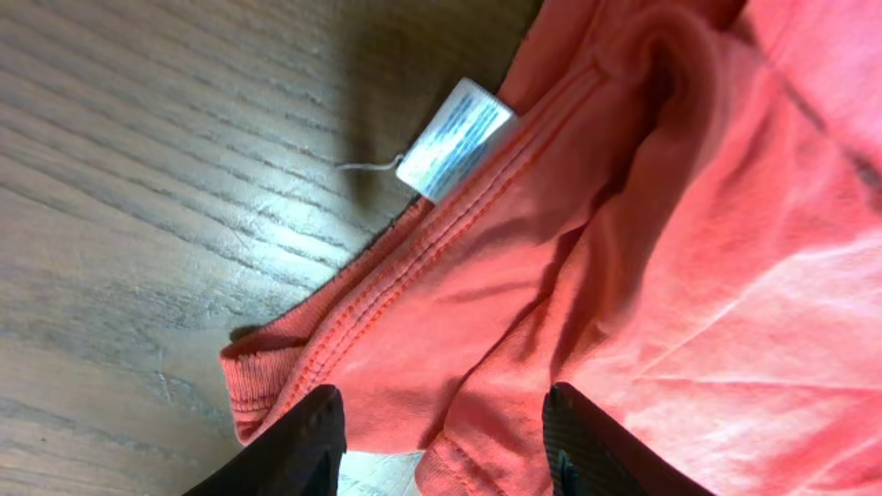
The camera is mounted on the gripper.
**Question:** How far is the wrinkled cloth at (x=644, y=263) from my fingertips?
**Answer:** 7.1 cm

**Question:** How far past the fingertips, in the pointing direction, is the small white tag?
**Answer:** 5.4 cm

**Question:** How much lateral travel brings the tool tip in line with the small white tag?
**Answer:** right: 0.7 cm

